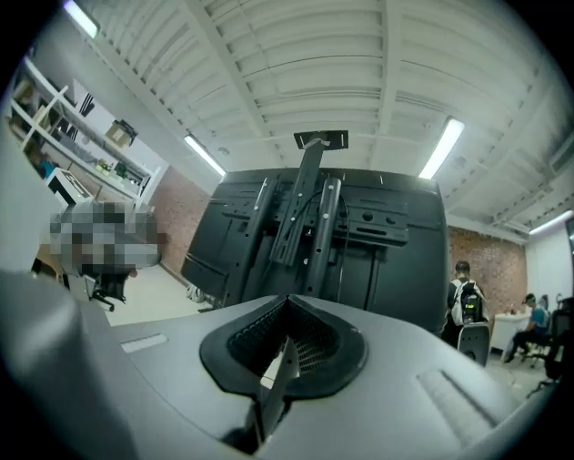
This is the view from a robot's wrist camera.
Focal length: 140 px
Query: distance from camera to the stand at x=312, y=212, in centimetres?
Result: 41.0 cm or so.
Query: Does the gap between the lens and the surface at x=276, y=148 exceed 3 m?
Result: No
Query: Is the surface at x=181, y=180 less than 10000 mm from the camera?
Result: Yes
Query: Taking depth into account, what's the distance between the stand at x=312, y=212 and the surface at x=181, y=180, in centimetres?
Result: Estimated: 596.1 cm.
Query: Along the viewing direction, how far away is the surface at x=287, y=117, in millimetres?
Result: Its depth is about 1444 mm.
